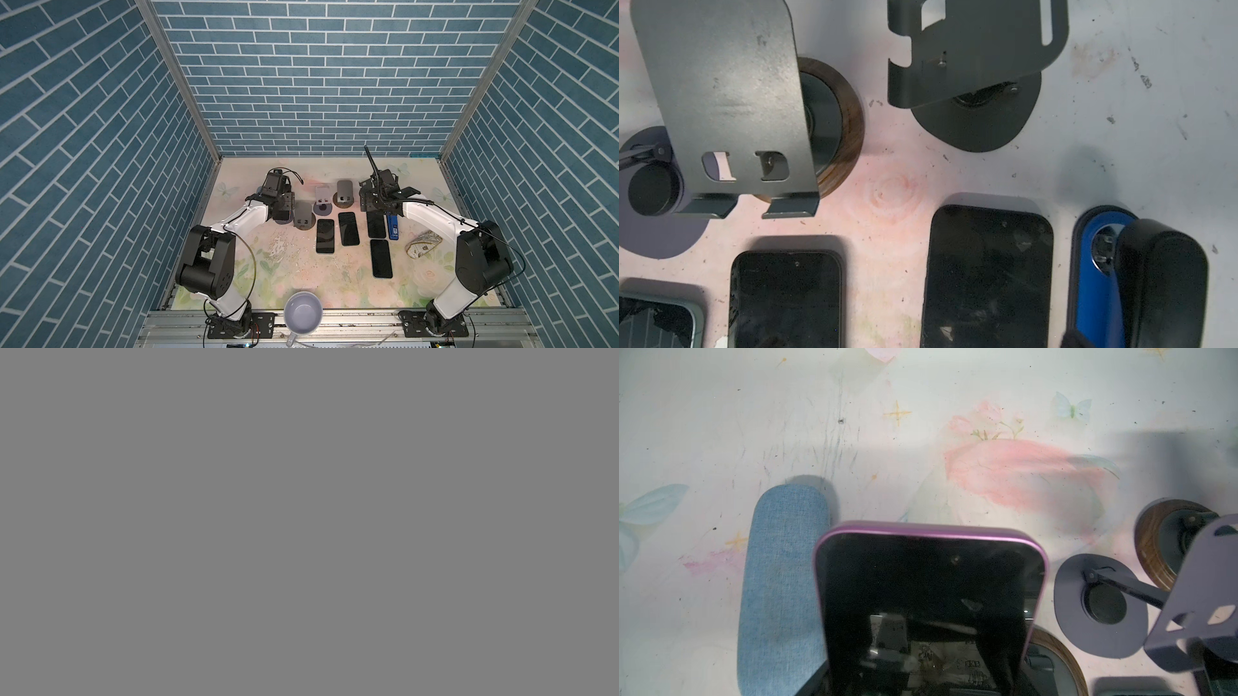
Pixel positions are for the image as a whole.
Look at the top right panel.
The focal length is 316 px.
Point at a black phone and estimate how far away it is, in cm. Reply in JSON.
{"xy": [986, 312], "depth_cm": 18.4}
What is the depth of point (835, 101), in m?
0.204
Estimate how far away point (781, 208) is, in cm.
16.1
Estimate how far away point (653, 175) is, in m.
0.214
